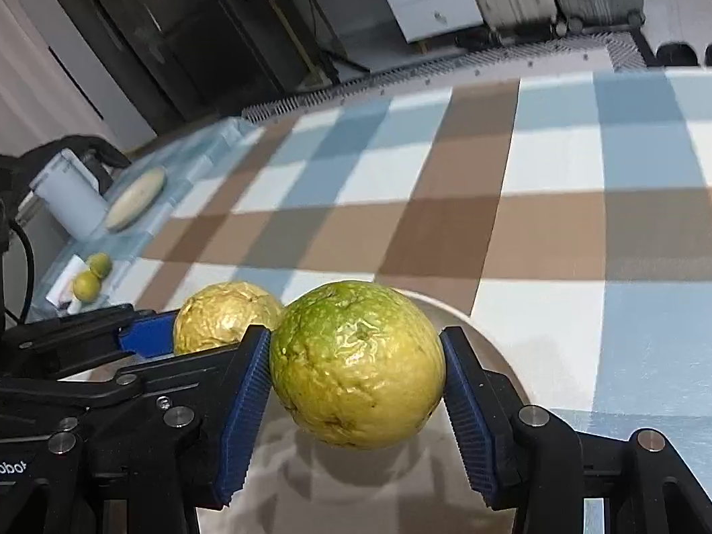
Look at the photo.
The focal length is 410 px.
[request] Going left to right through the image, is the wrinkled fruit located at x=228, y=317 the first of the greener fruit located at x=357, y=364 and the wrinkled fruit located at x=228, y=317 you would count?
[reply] yes
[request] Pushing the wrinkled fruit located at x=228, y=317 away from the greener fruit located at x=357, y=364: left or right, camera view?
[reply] left
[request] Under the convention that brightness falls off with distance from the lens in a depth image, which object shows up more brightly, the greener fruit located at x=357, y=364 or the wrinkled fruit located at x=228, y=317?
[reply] the greener fruit
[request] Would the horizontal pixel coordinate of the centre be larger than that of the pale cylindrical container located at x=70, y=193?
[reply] yes
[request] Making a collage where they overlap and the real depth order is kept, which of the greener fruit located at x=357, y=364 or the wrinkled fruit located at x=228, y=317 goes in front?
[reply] the greener fruit
